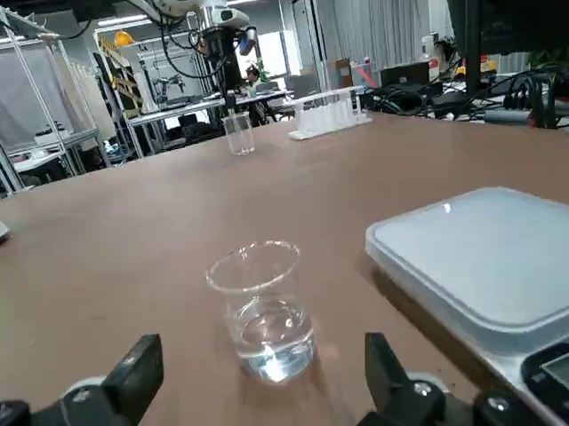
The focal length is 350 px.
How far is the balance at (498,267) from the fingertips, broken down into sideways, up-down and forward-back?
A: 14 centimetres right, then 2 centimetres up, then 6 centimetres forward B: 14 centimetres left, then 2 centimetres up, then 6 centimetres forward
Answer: A: 14 centimetres right, then 2 centimetres up, then 6 centimetres forward
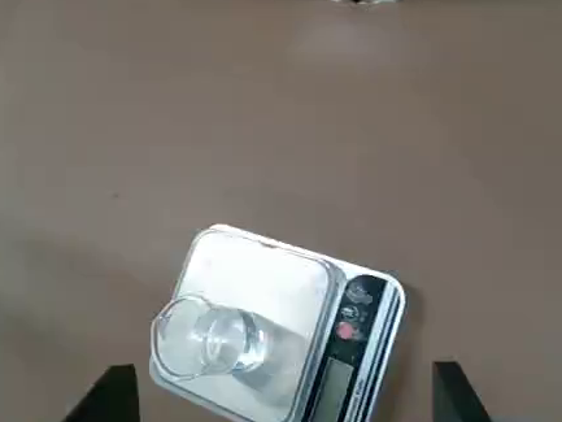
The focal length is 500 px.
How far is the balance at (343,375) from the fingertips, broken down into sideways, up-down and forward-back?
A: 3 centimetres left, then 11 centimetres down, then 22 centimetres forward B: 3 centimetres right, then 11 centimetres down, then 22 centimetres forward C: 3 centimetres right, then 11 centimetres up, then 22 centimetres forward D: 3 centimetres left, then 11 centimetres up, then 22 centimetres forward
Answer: B: 3 centimetres right, then 11 centimetres down, then 22 centimetres forward
